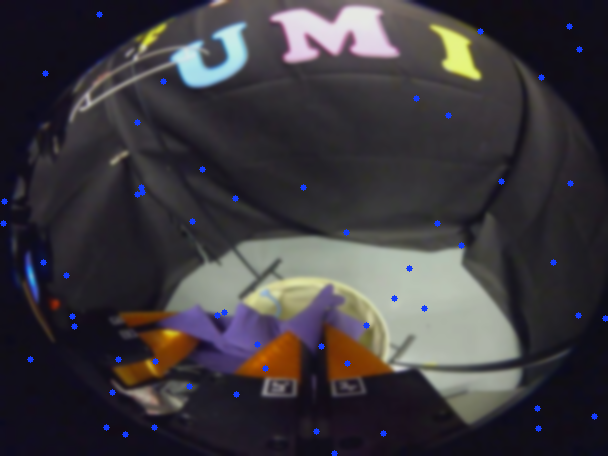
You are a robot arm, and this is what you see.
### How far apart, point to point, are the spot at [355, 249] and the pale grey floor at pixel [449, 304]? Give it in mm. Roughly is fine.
666 millimetres

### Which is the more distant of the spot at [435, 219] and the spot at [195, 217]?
The spot at [195, 217]

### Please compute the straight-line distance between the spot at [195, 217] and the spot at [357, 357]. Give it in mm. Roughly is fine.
1164 millimetres

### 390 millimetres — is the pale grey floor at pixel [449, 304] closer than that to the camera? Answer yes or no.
No

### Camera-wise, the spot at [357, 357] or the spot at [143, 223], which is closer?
The spot at [357, 357]

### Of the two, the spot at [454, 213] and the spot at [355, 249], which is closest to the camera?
The spot at [454, 213]

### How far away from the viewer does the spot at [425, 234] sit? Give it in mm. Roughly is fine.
992 millimetres

